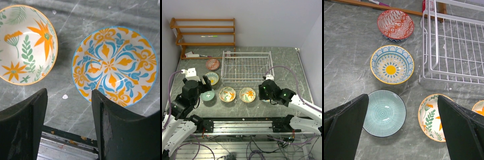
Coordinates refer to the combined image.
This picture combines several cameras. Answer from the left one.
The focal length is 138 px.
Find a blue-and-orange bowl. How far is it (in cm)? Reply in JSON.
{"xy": [114, 66], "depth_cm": 24.0}
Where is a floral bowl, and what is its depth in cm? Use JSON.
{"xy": [19, 44], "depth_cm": 25.6}
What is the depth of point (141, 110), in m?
0.258
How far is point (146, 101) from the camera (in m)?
0.254
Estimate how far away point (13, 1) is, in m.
0.255
